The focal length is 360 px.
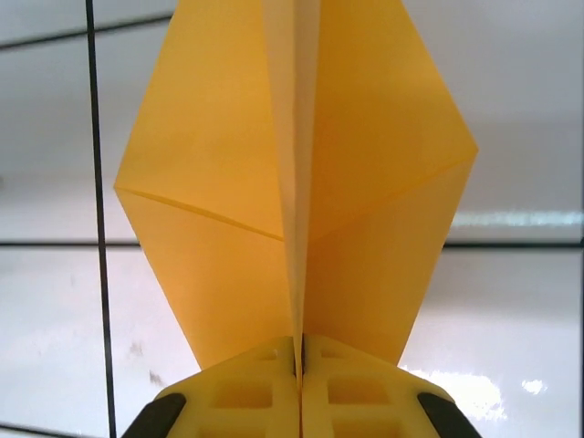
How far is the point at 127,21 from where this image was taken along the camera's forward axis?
0.16 metres

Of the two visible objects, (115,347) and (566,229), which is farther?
(115,347)

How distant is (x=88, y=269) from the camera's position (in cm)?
17.6

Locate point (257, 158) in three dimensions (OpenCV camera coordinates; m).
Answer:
(-0.008, -0.016, 0.087)

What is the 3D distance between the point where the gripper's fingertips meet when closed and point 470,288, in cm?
7.6

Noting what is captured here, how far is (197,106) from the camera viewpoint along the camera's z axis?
0.09 meters

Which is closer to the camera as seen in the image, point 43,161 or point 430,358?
point 430,358

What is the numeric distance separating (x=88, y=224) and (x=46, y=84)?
72 mm

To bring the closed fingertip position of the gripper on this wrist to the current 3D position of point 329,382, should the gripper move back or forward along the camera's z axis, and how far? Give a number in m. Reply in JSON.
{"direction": "back", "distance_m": 0.025}

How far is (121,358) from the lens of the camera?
17.4 cm

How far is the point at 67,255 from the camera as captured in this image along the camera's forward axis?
0.586 ft

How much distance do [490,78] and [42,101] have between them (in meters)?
0.20

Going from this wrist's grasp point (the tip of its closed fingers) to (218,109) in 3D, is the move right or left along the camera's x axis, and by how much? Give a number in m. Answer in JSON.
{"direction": "left", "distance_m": 0.020}

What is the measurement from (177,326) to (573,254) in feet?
0.53

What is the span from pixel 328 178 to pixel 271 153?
0.01 metres

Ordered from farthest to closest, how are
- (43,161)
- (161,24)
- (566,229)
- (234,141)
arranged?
(43,161) > (161,24) > (566,229) > (234,141)

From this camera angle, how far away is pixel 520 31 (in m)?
0.12

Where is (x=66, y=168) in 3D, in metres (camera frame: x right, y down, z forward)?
(-0.111, -0.027, 0.176)

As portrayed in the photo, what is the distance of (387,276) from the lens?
9.0 cm

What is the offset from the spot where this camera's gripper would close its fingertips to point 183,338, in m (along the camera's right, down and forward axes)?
(-0.051, 0.018, 0.071)

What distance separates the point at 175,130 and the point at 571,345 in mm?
148

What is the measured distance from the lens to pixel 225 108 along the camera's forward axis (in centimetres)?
8.7

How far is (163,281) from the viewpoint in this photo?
92 millimetres

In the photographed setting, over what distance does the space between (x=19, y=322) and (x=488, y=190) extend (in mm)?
233

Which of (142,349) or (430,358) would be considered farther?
(142,349)

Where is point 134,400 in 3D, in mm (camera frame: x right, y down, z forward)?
(-76, 86, 174)

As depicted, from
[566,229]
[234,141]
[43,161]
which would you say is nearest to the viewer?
[234,141]
